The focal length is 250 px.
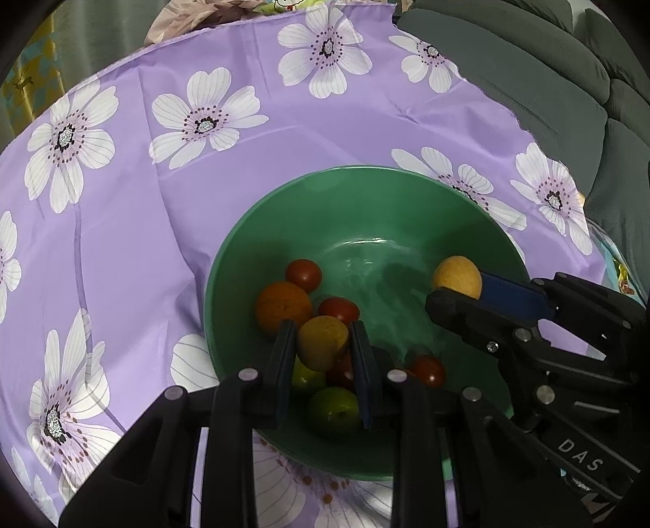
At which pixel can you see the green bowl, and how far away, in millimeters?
[260,228], 167 millimeters

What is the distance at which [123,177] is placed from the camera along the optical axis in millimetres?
302

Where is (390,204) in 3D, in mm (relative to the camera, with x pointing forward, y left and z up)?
(204, -55, 51)

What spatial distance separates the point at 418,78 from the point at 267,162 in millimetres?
456

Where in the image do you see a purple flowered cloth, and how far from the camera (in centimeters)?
(134, 195), 28.0 centimeters

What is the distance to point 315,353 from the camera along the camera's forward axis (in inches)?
4.09

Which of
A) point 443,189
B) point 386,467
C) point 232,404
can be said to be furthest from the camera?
point 443,189

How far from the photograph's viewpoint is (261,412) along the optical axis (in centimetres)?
6.5

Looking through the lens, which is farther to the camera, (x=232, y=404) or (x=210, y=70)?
(x=210, y=70)

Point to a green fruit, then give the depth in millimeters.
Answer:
(334, 410), 119 millimeters

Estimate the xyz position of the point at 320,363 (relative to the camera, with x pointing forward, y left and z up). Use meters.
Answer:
(0.104, 0.002, -0.043)

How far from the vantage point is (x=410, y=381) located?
0.239ft

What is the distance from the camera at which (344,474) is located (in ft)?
0.255

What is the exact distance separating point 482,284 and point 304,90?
544 millimetres

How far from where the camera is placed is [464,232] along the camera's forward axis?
0.180 meters

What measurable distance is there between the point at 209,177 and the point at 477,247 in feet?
1.041

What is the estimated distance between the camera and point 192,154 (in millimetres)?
329

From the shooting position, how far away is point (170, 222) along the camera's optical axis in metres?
0.238

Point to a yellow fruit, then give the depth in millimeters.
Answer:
(322,342), 105 millimeters

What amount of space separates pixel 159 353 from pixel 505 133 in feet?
2.102
